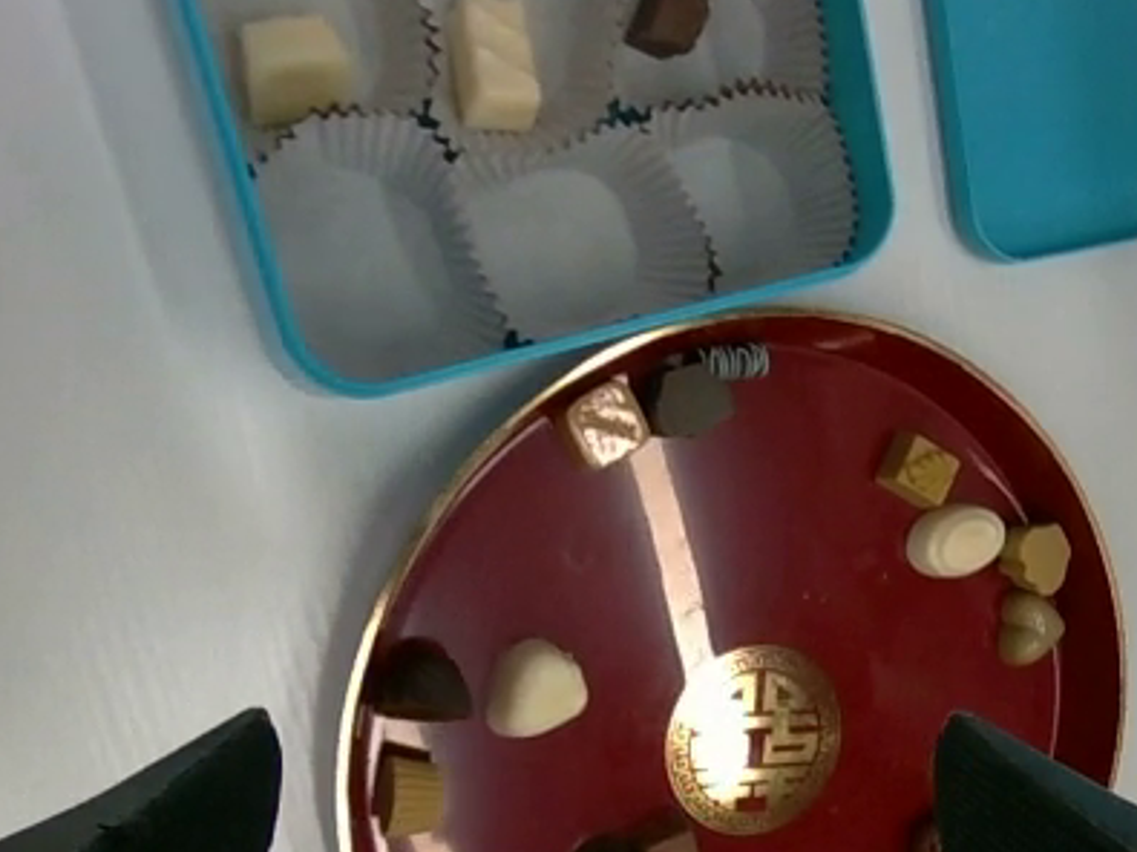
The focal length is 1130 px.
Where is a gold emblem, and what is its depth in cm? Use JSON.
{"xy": [752, 735], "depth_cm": 41.0}
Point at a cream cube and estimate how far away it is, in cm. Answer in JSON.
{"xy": [297, 64], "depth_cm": 30.0}
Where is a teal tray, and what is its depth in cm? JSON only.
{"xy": [1129, 44], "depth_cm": 42.9}
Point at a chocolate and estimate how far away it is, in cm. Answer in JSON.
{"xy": [675, 1], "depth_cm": 34.0}
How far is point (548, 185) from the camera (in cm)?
35.1
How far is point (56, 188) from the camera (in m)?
0.306
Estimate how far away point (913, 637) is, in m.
0.430
